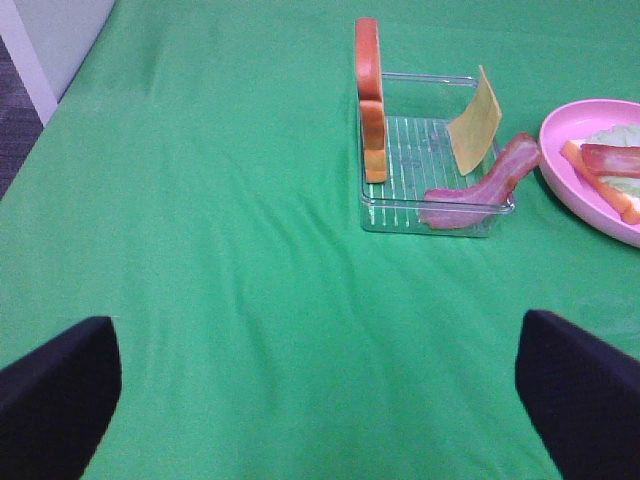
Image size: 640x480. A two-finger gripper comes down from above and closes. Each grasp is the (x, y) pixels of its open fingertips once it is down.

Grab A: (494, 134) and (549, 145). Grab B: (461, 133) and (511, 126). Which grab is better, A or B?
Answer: B

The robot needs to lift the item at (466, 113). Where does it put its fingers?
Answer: [[456, 114], [504, 113]]

